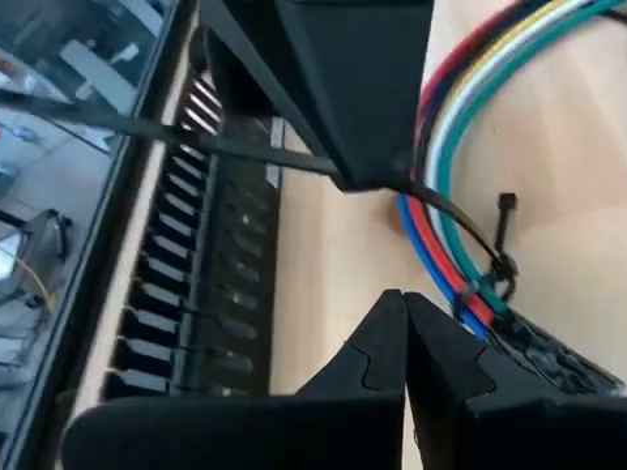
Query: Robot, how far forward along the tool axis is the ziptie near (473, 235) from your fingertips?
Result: Approximately 57 millimetres
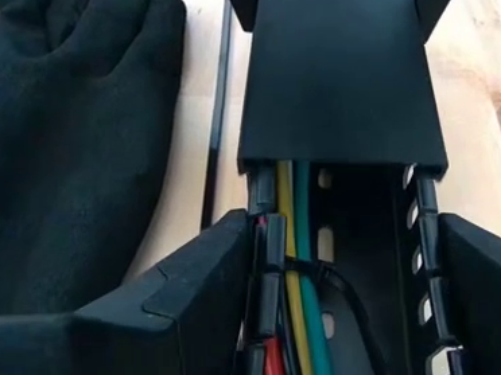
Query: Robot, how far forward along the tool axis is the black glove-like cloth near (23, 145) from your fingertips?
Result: Approximately 32 millimetres
